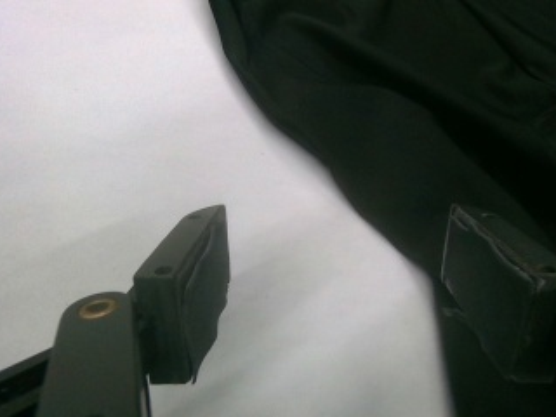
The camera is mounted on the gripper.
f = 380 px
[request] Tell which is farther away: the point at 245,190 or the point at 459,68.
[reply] the point at 459,68
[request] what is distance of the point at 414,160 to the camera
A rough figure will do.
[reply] 15 cm
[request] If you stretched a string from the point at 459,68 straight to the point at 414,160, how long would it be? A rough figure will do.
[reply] 10 cm
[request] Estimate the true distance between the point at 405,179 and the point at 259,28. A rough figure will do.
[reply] 11 cm
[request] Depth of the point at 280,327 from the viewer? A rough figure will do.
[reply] 12 cm
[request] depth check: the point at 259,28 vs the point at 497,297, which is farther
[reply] the point at 259,28
